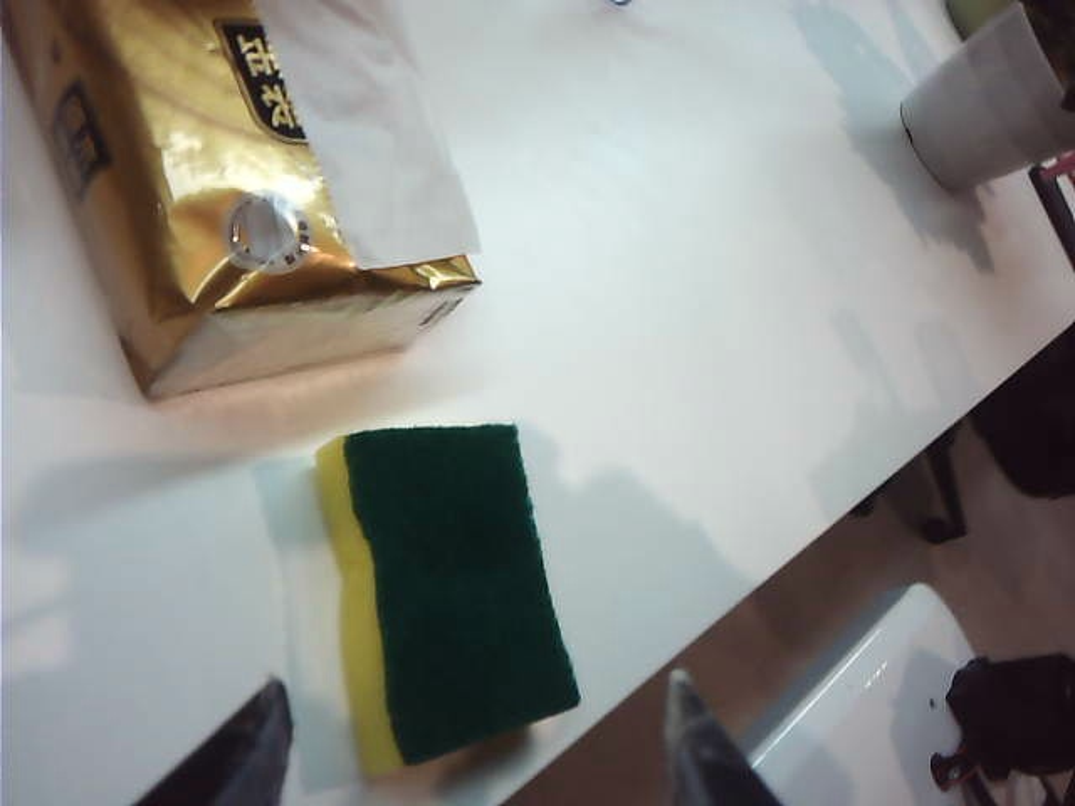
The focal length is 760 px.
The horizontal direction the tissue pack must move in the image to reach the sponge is right.
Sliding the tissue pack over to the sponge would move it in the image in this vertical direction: down.
